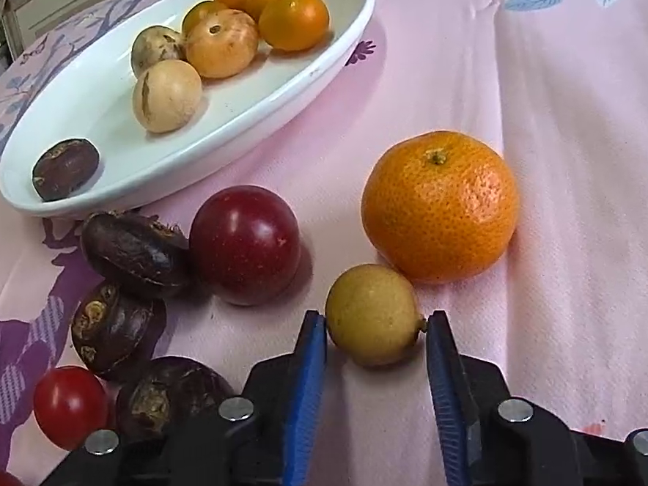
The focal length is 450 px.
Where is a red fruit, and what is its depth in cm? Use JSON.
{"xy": [246, 238], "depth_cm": 13.2}
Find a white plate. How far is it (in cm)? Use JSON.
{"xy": [87, 100], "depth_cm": 28.3}
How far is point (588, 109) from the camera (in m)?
0.168
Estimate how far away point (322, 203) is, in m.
0.176
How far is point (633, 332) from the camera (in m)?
0.110
